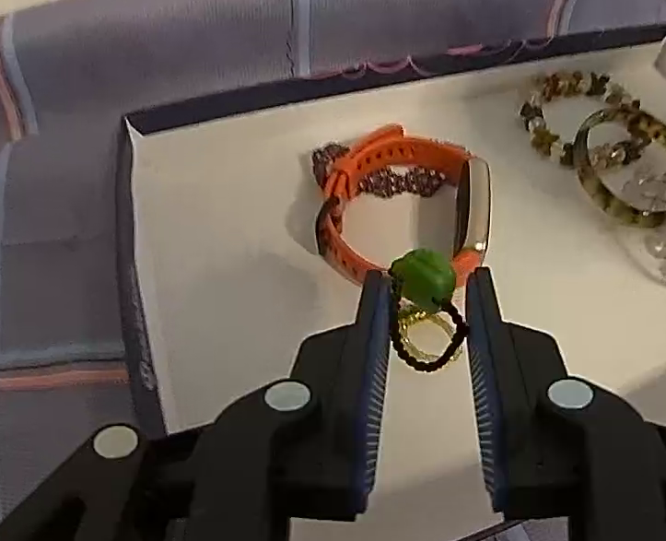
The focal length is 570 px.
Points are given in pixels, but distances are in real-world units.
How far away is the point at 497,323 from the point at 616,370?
112 mm

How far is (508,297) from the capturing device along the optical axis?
0.20 meters

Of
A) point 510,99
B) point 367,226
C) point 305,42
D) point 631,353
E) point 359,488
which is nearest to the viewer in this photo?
point 359,488

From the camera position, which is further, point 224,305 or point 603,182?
point 603,182

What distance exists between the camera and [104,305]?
203 mm

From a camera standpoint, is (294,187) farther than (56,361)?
Yes

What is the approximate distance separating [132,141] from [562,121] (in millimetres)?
198

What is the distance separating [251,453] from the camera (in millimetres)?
75

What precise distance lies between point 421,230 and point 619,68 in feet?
0.53

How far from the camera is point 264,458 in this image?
74mm

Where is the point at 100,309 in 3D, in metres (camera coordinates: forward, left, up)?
(0.203, 0.088, -0.018)

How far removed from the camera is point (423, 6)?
0.28 m

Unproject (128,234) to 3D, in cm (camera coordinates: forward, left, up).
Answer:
(19.5, 7.4, 1.0)

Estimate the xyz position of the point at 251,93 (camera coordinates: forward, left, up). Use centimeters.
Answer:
(22.8, 3.5, 7.3)

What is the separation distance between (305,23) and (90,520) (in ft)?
0.88

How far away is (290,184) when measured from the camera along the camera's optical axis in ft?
0.76

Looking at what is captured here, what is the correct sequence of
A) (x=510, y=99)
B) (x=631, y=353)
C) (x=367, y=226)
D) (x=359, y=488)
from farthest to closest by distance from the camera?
(x=510, y=99) > (x=367, y=226) > (x=631, y=353) > (x=359, y=488)

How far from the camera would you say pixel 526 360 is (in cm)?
9.3

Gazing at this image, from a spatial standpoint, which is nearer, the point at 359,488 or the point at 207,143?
the point at 359,488

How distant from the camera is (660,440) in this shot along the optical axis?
0.07 meters

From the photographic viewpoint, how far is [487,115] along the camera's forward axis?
0.25 metres

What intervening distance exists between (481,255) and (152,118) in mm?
143

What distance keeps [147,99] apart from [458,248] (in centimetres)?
18.9
